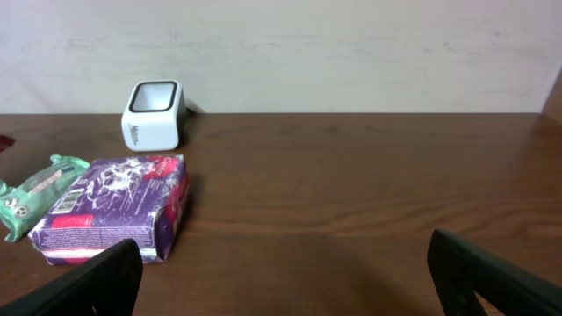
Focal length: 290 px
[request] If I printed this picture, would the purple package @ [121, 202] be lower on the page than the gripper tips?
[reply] No
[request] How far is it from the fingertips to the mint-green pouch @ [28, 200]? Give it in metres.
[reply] Roughly 0.359 metres
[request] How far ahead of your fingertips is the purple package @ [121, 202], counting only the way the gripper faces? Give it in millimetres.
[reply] Roughly 164 millimetres
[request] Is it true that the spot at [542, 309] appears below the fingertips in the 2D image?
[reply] Yes
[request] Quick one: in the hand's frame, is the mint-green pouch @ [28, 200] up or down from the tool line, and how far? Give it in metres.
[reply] Down by 0.106 metres
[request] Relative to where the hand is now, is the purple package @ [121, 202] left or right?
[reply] Left
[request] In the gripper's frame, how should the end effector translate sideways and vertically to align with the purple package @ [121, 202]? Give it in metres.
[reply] Left by 0.157 metres; down by 0.087 metres
